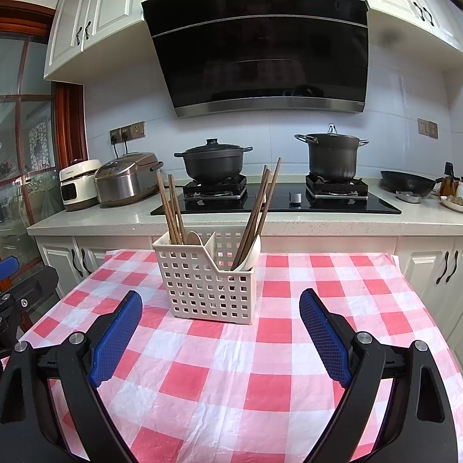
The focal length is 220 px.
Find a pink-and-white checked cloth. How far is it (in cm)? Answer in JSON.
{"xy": [199, 391], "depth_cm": 23.1}
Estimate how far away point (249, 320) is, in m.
0.337
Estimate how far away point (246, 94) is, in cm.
82.2
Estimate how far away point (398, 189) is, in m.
0.719
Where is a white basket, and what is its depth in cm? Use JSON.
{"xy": [205, 291], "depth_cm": 33.2}
